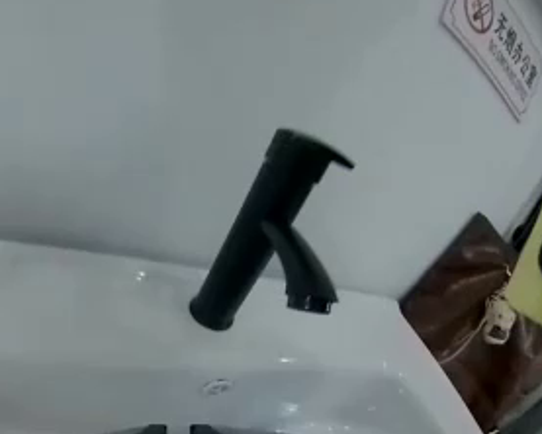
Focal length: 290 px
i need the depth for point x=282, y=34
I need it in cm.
26.9 cm.
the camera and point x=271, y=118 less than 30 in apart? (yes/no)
Yes.
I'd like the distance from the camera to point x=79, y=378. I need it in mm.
163 mm.
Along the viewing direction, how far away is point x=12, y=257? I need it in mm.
194 mm.
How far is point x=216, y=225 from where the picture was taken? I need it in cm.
32.7 cm.
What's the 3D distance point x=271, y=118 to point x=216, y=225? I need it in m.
0.126 m.
